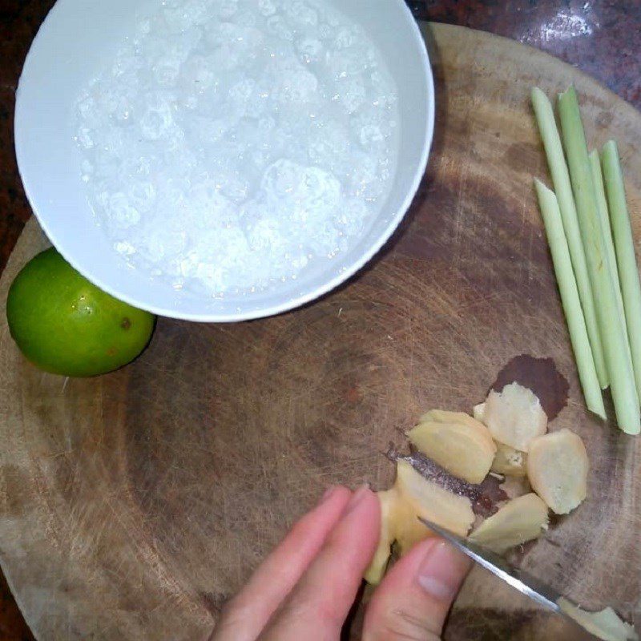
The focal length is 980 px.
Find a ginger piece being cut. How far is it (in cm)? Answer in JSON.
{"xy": [408, 515], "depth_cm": 32.1}
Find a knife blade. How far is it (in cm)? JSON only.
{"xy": [501, 568], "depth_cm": 31.1}
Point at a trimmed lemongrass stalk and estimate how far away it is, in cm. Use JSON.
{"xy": [570, 223], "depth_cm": 33.0}
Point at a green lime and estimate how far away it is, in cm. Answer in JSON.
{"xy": [72, 320], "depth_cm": 30.9}
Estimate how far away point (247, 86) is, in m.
0.297
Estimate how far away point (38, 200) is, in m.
0.286
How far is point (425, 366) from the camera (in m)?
0.336
